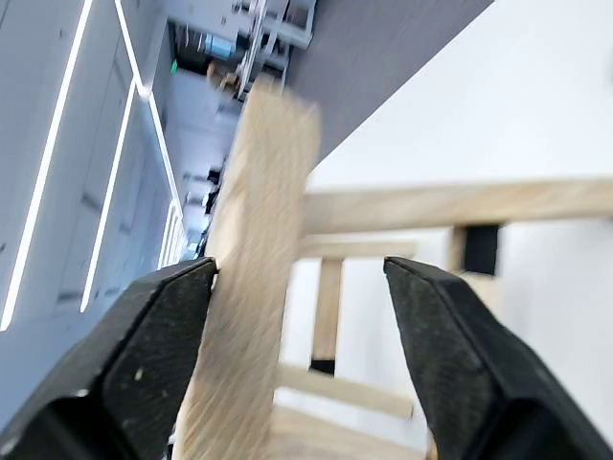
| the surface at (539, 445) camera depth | 3in |
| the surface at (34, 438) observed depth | 3in |
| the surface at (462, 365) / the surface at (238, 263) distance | 3in |
